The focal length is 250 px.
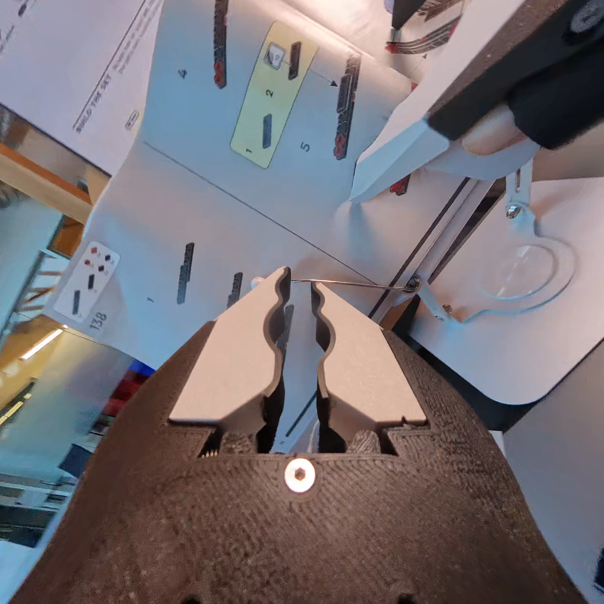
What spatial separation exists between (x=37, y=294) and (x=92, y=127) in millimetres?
4449

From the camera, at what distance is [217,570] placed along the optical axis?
0.128 feet

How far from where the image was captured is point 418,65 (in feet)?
0.493

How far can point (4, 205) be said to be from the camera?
236.3 centimetres

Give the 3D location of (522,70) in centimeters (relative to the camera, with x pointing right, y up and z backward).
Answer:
(5.5, 5.8, -6.3)

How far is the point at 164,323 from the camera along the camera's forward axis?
6.99 inches

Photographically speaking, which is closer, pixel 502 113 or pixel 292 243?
pixel 502 113

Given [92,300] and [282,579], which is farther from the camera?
[92,300]

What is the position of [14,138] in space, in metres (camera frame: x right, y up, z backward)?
(-2.819, 1.603, -2.486)

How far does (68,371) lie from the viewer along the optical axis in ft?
12.210

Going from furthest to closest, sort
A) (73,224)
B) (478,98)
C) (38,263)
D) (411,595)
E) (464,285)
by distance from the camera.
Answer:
(73,224)
(38,263)
(464,285)
(478,98)
(411,595)

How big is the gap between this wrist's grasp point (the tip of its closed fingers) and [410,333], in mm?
231

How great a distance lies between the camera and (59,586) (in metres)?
0.039

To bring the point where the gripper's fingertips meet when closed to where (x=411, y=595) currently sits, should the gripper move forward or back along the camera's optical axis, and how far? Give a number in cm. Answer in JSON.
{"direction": "back", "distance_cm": 11.6}

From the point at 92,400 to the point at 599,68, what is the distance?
542.8 centimetres

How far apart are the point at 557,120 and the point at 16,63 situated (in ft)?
1.083

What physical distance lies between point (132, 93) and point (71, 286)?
13.8cm

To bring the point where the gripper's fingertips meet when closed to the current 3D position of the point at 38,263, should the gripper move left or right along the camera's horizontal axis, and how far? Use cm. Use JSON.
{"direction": "left", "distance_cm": 316.2}

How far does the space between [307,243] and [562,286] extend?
23.4 cm

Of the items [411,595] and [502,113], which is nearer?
[411,595]

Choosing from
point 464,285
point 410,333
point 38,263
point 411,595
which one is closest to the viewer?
point 411,595

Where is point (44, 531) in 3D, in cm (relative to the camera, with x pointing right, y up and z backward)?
(-309.2, -274.9, -303.9)

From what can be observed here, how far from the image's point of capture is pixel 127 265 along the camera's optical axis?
0.569 feet

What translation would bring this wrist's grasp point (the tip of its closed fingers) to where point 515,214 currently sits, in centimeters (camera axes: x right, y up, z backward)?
(22.9, 7.9, -12.0)

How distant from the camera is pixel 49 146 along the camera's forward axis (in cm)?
259.0

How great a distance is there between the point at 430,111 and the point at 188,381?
0.372ft

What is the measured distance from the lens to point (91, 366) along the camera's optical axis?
3.769 m
